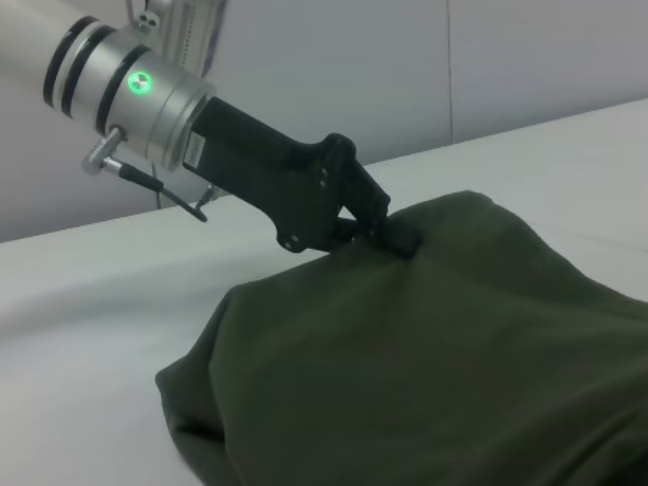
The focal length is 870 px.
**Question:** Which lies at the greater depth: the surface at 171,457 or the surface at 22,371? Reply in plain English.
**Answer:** The surface at 22,371 is the more distant one.

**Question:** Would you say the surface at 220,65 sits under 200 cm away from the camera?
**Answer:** Yes.

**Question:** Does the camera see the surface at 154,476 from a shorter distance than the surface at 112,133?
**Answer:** Yes.

